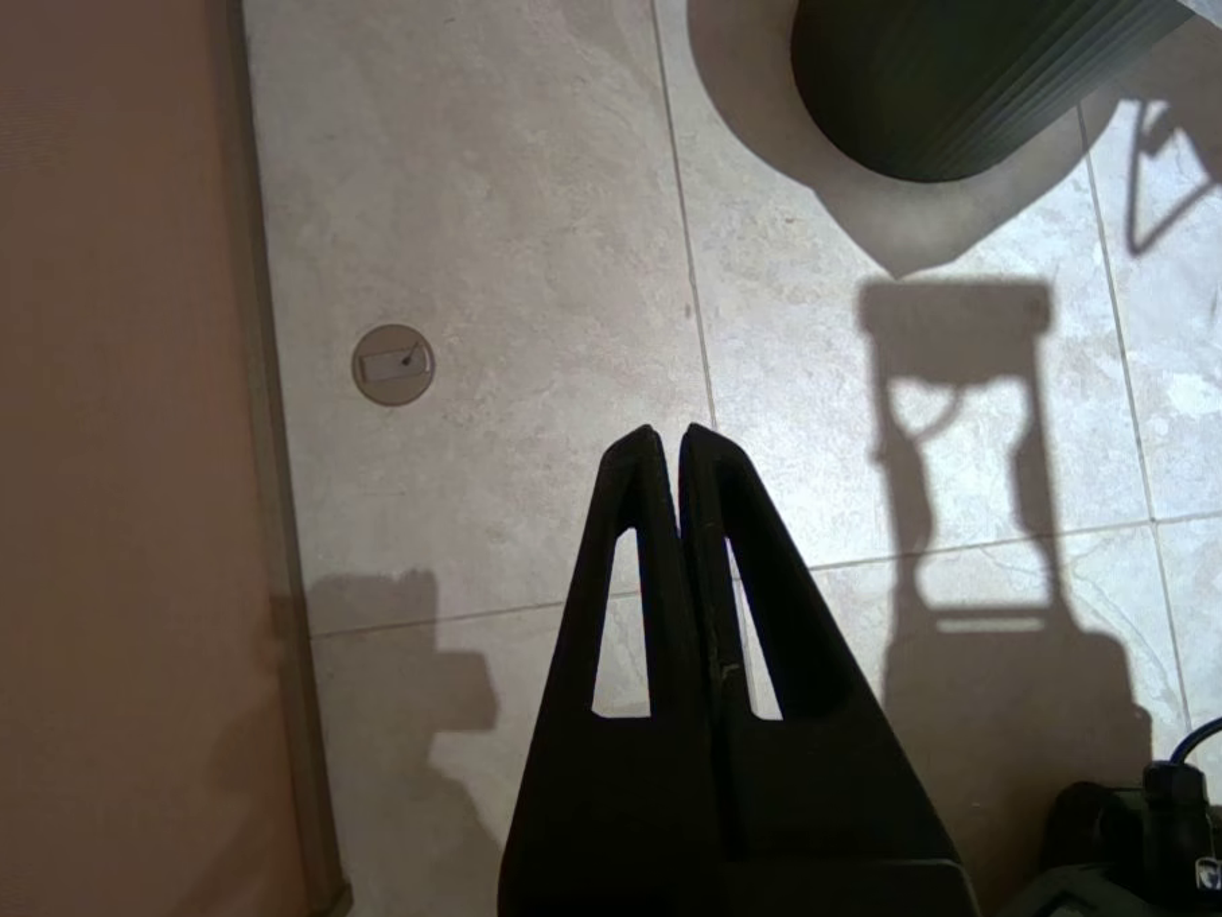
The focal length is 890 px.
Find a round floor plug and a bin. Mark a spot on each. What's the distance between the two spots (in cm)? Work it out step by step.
Round floor plug: pixel (394, 365), depth ≈ 63.0 cm
Bin: pixel (942, 93), depth ≈ 52.1 cm
Offset in the image plane ≈ 37.7 cm
Depth offset = 63.0 - 52.1 = 10.9 cm
Straight-line distance = √(offset in the image plane² + depth offset²) = √(37.7² + 10.9²) = 39.2 cm
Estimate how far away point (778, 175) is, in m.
0.644
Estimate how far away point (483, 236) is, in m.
0.638
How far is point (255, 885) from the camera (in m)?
0.498
